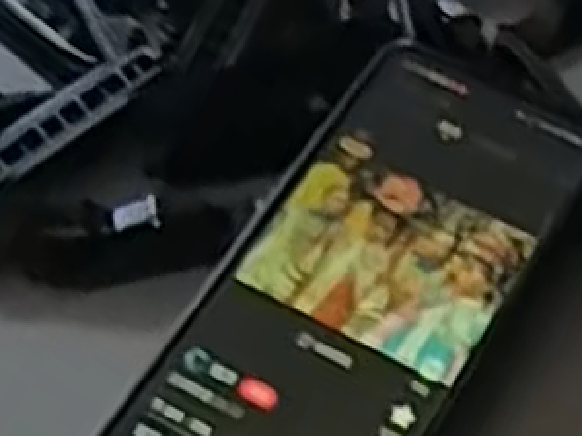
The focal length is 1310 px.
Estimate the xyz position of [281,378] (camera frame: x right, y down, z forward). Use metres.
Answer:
(-0.002, 0.044, 0.361)

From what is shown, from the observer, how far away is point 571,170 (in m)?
0.382

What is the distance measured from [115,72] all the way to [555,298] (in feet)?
0.535

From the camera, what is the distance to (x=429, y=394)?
0.353 m

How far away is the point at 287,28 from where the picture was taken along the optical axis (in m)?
0.453

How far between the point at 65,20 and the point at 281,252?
0.517 ft

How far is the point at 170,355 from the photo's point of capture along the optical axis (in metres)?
0.368

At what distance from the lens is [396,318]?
0.365m

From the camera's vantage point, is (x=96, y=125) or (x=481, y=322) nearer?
(x=481, y=322)

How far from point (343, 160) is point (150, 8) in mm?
126

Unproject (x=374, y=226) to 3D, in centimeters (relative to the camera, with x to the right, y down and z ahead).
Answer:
(2.4, 0.3, 38.1)

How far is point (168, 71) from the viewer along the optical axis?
0.447 metres

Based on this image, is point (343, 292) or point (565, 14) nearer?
point (343, 292)

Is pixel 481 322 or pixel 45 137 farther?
pixel 45 137

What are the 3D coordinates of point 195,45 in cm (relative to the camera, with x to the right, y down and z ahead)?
(-3.2, -5.8, 45.7)

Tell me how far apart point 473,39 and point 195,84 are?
9.7cm

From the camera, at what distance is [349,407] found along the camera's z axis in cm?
35.3

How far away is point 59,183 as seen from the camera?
43.5cm

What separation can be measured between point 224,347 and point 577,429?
0.330 feet

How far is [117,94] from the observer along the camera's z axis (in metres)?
0.441

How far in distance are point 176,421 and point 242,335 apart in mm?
30
